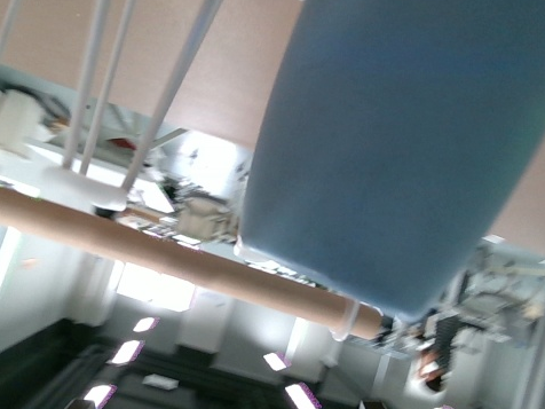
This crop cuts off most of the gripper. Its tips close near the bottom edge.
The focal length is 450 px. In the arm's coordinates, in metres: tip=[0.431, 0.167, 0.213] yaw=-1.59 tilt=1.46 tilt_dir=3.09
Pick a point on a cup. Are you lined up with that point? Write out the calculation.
Cup: at (416, 132)
Spot straight below the gripper: (266, 295)
Offset right in the picture ≈ 0.023 m
Offset up in the picture ≈ 0.045 m
Picture right, in the arm's axes = (cos(yaw), sin(yaw)) = (cos(-1.59), sin(-1.59)) = (-0.019, -1.000)
Picture up, in the arm's axes = (-sin(yaw), cos(yaw)) = (1.000, -0.019)
Move = offset right · picture right + offset up · picture up = 0.023 · (-0.019, -1.000) + 0.045 · (1.000, -0.019) = (0.045, -0.024) m
Goal = tip + move = (0.431, 0.167) + (0.045, -0.024) = (0.476, 0.143) m
Length of the move = √(0.045² + (-0.024)²) = 0.051 m
Lined up (within 0.02 m)? 0.051 ≥ 0.02, so no
